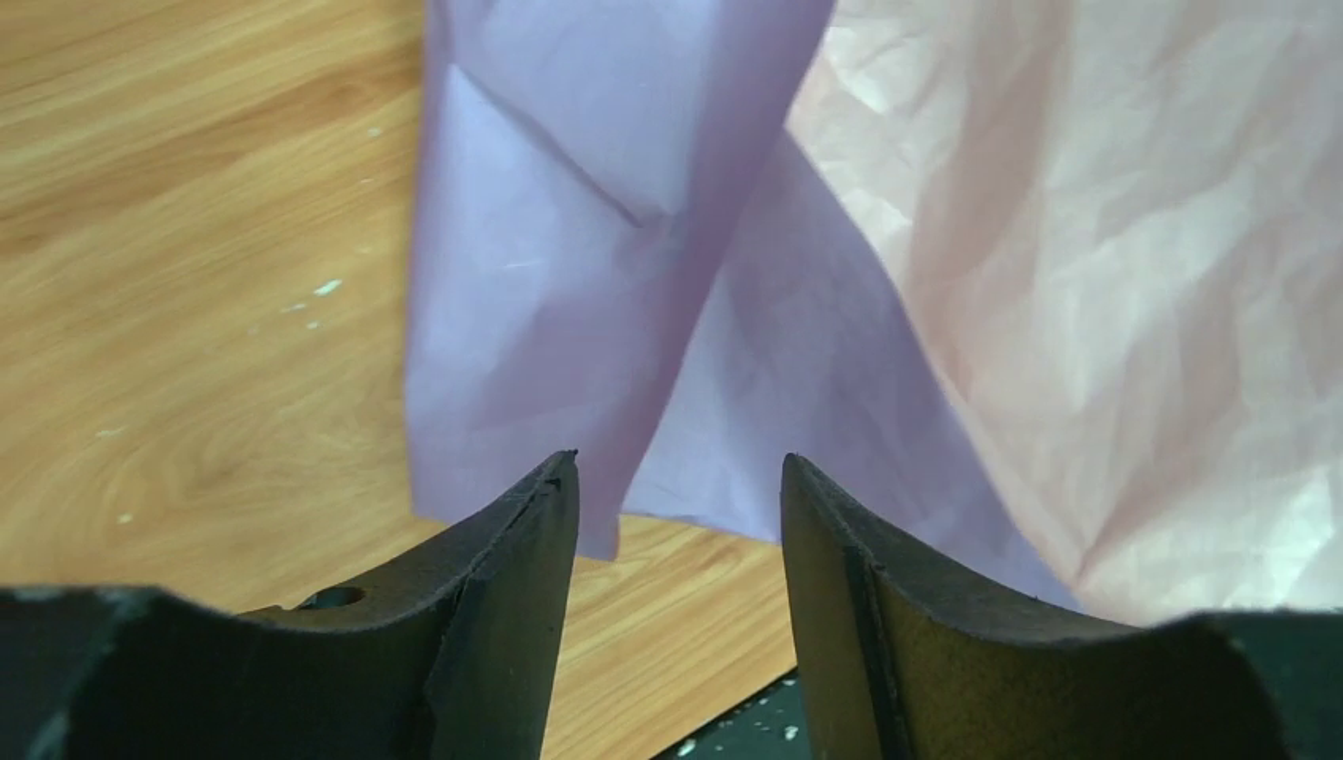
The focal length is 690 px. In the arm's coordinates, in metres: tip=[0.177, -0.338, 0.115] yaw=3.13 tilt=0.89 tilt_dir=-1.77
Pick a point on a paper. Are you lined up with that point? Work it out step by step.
Paper: pixel (1074, 154)
Where the gripper would land if lowered vertically: (611, 426)
Error right in the picture ≈ 0.199 m
Error up in the picture ≈ 0.117 m
Picture right, in the arm's axes = (cos(yaw), sin(yaw)) = (cos(3.13), sin(3.13)) = (-1.000, 0.012)
Picture up, in the arm's axes = (-sin(yaw), cos(yaw)) = (-0.012, -1.000)
Move = error right * picture right + error up * picture up = 0.199 * (-1.000, 0.012) + 0.117 * (-0.012, -1.000) = (-0.200, -0.115) m
New position = tip + move = (0.177, -0.338) + (-0.200, -0.115) = (-0.023, -0.453) m
Distance to move = sqrt((-0.200)^2 + (-0.115)^2) = 0.231 m
Lined up (within 0.02 m)? 0.231 >= 0.02, so no
